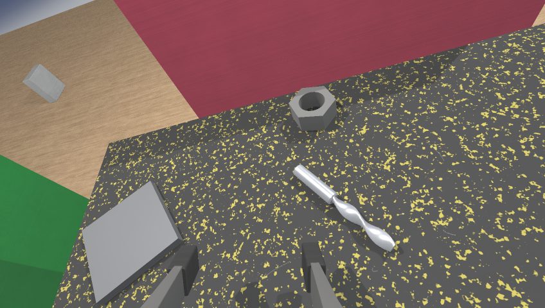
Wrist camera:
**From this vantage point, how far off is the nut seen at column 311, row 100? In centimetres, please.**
That's 26.0 cm.

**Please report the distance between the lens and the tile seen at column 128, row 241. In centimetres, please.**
It's about 22.2 cm away.

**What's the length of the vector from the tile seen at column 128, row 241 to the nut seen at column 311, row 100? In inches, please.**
approx 8.3 in

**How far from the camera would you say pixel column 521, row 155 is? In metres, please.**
Depth: 0.188 m.

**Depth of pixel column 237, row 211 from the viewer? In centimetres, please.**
About 22.1 cm.

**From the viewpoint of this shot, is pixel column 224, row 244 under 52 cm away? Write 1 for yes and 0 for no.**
1

